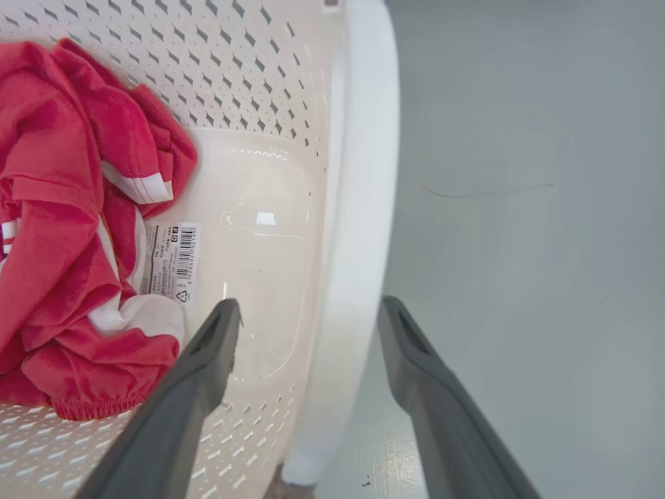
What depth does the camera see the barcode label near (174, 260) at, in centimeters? Estimated at 20.8 centimeters.
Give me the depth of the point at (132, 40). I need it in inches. Estimated at 6.0 inches.
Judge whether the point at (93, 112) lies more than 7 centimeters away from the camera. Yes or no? yes
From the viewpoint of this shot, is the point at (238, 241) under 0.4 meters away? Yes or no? yes
